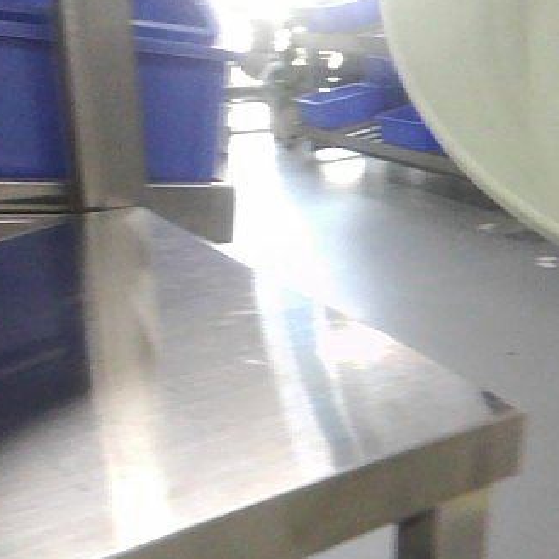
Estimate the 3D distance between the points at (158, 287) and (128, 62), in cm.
22.5
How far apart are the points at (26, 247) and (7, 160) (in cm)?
8.8
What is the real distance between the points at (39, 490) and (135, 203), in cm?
53.2
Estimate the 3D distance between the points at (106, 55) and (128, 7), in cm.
4.9
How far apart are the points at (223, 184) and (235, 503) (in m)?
0.675
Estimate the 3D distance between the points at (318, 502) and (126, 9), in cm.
61.0
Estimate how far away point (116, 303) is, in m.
0.875
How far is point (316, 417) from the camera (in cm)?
42.4
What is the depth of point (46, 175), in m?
0.872
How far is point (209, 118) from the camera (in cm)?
94.5
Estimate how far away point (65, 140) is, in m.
0.865
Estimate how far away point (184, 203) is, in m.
0.928
